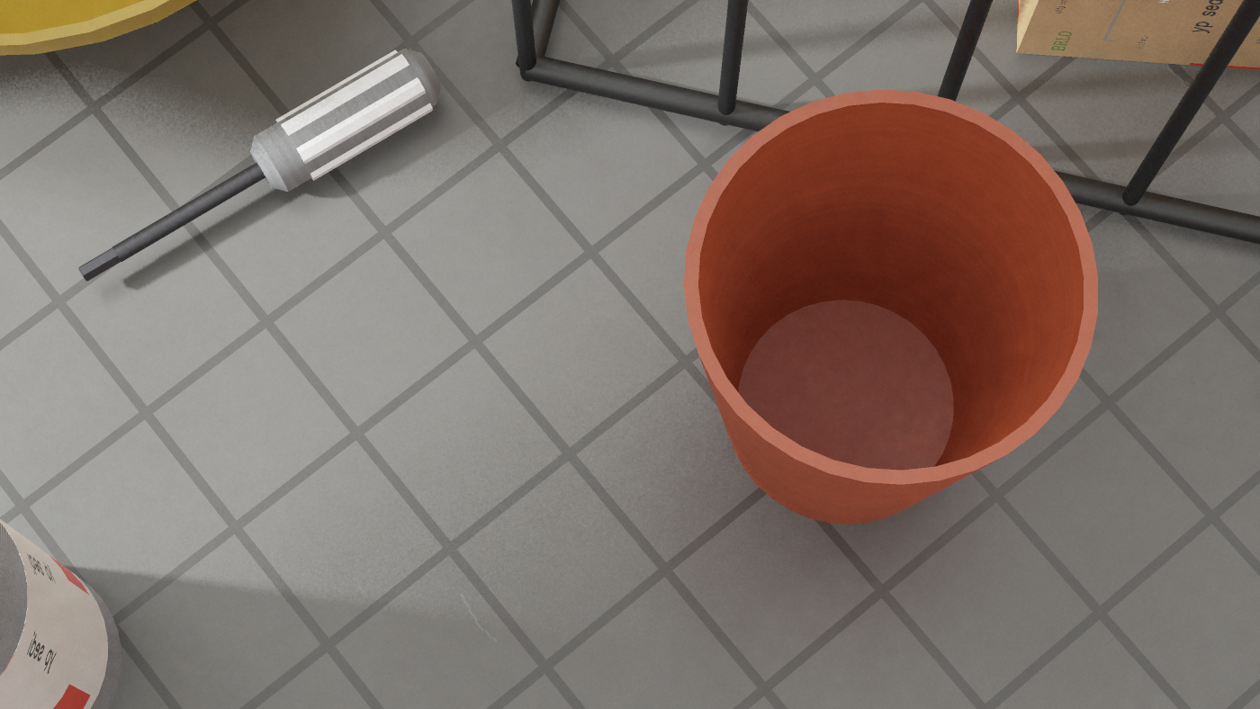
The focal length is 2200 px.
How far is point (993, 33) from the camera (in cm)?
58.6
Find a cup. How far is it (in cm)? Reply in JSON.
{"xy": [886, 300], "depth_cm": 55.6}
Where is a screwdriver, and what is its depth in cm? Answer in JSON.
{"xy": [310, 141], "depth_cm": 55.9}
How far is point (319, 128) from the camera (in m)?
0.56
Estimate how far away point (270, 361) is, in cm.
56.1
